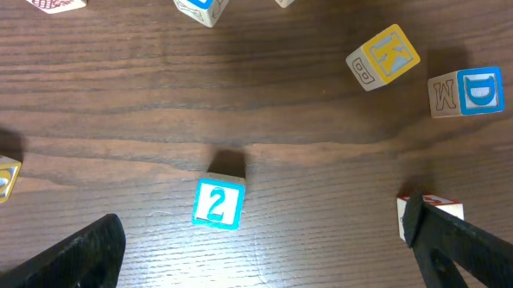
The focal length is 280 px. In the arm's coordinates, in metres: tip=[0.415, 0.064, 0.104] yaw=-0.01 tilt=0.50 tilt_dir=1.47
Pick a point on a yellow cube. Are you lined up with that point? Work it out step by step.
Yellow cube: pixel (3, 167)
Where the gripper would land: (251, 189)
Gap right in the picture: about -0.164 m
Gap up in the picture: about 0.016 m
Picture right, in the arm's axes = (cos(yaw), sin(yaw)) = (cos(-0.01), sin(-0.01)) = (1.000, -0.010)
Picture up, in the arm's axes = (-sin(yaw), cos(yaw)) = (0.010, 1.000)
Move = gap right * picture right + gap up * picture up = -0.164 * (1.000, -0.010) + 0.016 * (0.010, 1.000) = (-0.164, 0.018) m
Target = tip + move = (0.415, 0.064) + (-0.164, 0.018) = (0.251, 0.082) m
Distance to move = sqrt((-0.164)^2 + 0.018^2) = 0.165 m
Lined up (within 0.02 m)? 0.165 >= 0.02, so no
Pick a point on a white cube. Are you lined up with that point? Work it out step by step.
White cube: pixel (447, 203)
Where the gripper would land: (251, 189)
Gap right in the picture: about 0.129 m
Gap up in the picture: about -0.006 m
Picture right, in the arm's axes = (cos(yaw), sin(yaw)) = (cos(-0.01), sin(-0.01)) = (1.000, -0.010)
Picture up, in the arm's axes = (-sin(yaw), cos(yaw)) = (0.010, 1.000)
Move = gap right * picture right + gap up * picture up = 0.129 * (1.000, -0.010) + (-0.006) * (0.010, 1.000) = (0.129, -0.007) m
Target = tip + move = (0.415, 0.064) + (0.129, -0.007) = (0.544, 0.057) m
Distance to move = sqrt(0.129^2 + (-0.007)^2) = 0.129 m
Lined up (within 0.02 m)? 0.129 >= 0.02, so no
